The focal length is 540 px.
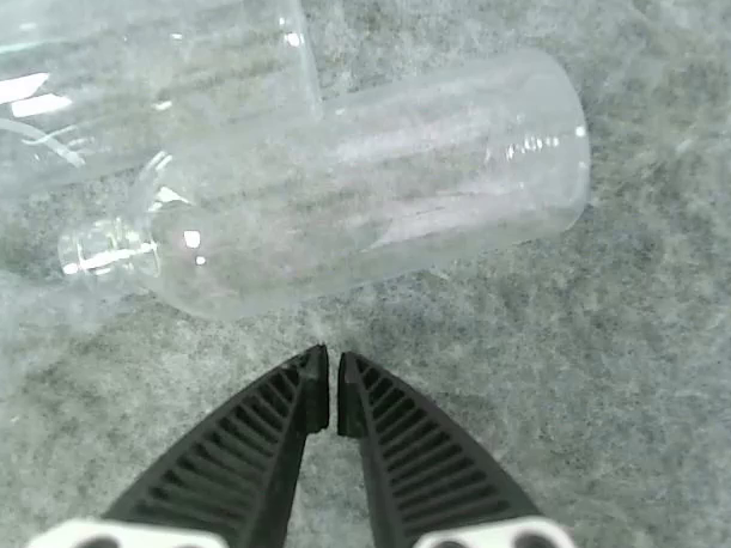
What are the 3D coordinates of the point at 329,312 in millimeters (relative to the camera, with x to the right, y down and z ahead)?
(-11, 12, 166)

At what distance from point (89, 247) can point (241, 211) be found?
4.7 centimetres

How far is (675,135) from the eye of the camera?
0.542 feet

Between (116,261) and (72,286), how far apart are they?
18mm

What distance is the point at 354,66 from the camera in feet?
0.548

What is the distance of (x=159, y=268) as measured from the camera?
0.158 metres

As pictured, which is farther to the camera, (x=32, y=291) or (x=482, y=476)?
(x=32, y=291)

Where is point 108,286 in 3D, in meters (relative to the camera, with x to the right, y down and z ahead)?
(-0.077, 0.004, 0.161)

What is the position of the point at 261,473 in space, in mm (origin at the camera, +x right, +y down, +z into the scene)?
(-18, 34, 94)

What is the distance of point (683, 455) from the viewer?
164 millimetres

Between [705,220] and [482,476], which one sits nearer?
[482,476]

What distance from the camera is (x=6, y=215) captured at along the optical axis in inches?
6.48

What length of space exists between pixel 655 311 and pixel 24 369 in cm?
18.8

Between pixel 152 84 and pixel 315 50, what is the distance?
50 millimetres

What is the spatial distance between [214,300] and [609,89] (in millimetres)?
135

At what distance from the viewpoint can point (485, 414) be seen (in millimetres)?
166

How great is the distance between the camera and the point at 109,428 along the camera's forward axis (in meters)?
0.163

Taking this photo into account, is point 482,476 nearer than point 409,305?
Yes

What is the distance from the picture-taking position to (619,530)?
0.532 feet

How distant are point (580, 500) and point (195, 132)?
6.28 inches

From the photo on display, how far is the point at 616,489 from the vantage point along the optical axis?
163 millimetres
